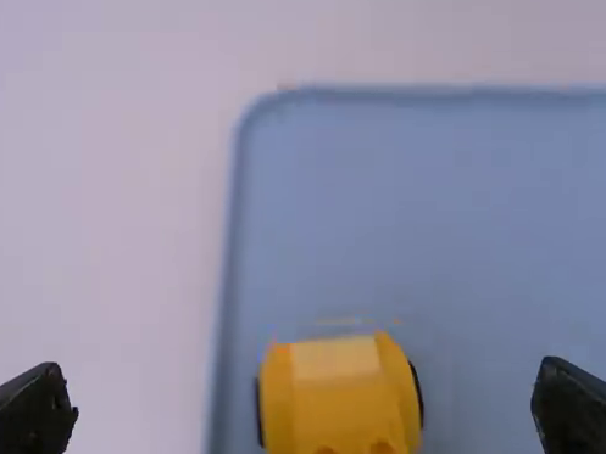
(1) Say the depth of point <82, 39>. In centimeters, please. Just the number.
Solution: 30.6
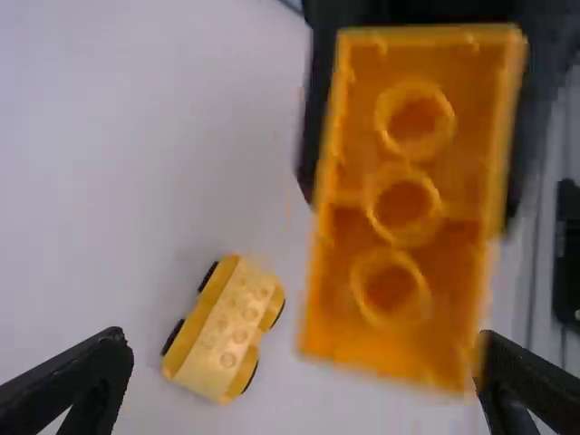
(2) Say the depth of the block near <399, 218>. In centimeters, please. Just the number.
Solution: 7.1
